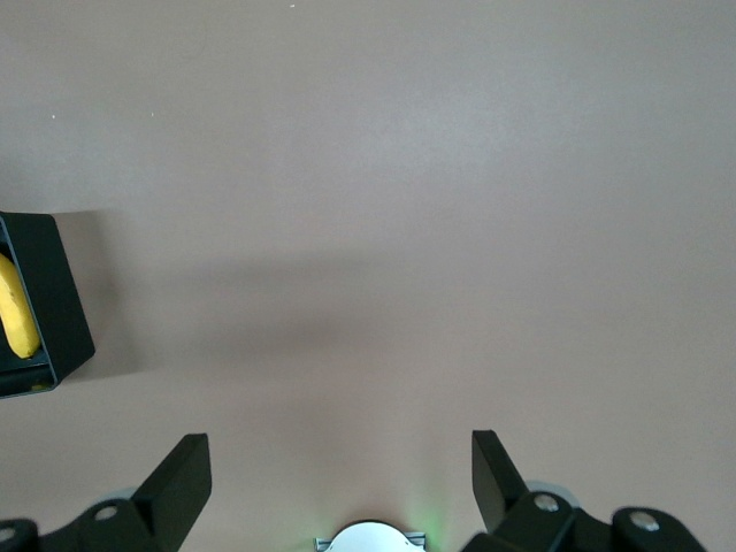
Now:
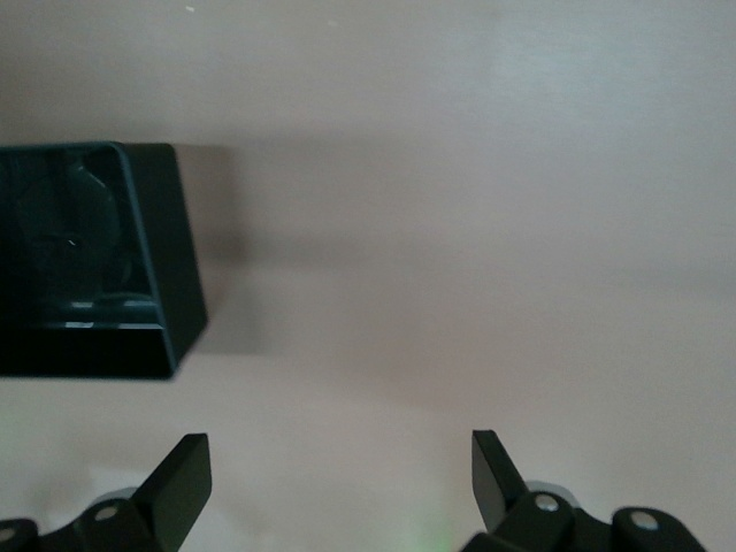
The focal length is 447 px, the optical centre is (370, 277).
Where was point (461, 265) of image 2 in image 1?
[277, 275]
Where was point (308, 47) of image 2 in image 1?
[142, 140]
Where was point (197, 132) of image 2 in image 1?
[72, 207]
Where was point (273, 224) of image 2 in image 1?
[136, 266]
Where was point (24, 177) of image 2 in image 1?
out of view
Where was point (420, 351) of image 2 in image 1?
[263, 349]
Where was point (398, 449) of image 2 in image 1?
[266, 439]
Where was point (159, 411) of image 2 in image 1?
[63, 443]
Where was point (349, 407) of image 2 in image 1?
[219, 408]
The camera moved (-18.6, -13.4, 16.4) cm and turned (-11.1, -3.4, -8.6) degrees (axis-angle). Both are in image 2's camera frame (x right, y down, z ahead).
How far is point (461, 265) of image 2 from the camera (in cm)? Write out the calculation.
Match in image 1: (277, 275)
Lens distortion: small
With the camera's turn undone = (277, 275) rotated by (11.1, 3.4, 8.6) degrees = (310, 176)
Parallax in x = 310 - 461 = -151 px
Pixels from centre = 310 - 370 = -60 px
Depth = (focal length * move right - pixels from centre * move ahead) / parallax = (447 * (-18.6) - (-60) * 16.4) / (-151) = (-8314.2 - (-984)) / (-151) = -7330.2 / (-151) = 48.5 cm
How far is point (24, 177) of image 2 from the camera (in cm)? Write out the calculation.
Match in image 1: out of view, so can't triangulate
Estimated depth ~ 49.7 cm
